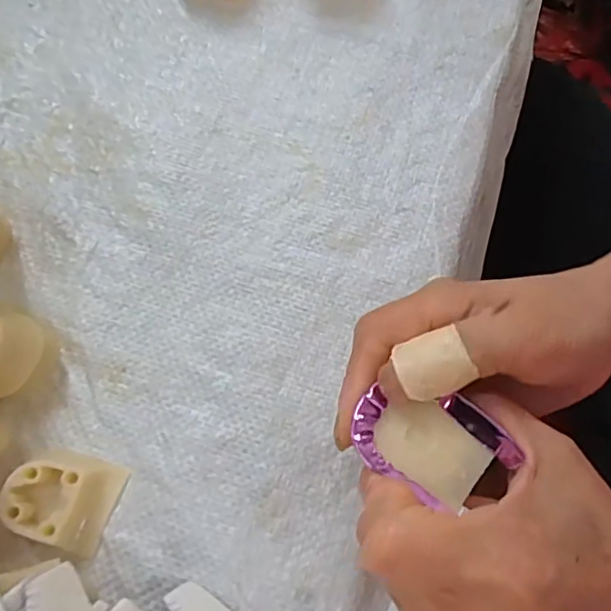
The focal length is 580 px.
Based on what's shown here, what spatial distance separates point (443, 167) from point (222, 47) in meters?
0.146

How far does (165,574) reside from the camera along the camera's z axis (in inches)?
10.01

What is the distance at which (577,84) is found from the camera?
1.099 m

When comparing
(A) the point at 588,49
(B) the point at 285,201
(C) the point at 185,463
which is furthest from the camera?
(A) the point at 588,49

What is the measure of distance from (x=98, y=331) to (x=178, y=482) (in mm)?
83

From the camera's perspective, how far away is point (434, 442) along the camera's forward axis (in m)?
0.192

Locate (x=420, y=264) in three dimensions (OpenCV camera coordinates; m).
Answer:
(0.059, -0.021, 0.286)

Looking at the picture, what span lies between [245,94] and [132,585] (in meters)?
0.250

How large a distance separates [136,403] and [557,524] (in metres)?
0.194

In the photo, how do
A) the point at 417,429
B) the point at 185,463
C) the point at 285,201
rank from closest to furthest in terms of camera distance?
the point at 417,429, the point at 185,463, the point at 285,201

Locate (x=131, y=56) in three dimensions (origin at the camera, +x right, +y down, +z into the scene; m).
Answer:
(-0.094, -0.140, 0.354)

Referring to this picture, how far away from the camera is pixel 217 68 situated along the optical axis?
343mm

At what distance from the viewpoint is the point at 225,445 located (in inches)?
10.61

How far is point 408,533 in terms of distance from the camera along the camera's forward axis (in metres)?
0.154

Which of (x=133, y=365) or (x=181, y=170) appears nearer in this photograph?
(x=133, y=365)

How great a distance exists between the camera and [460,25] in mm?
331

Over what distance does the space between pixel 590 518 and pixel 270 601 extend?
0.136m

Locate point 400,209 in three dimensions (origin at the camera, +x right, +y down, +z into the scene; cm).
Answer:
(5.1, -4.9, 29.8)

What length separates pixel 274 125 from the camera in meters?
0.327

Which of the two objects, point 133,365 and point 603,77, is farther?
point 603,77

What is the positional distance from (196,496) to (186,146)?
181 millimetres

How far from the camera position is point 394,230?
29.5cm

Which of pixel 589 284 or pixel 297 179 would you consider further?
pixel 297 179
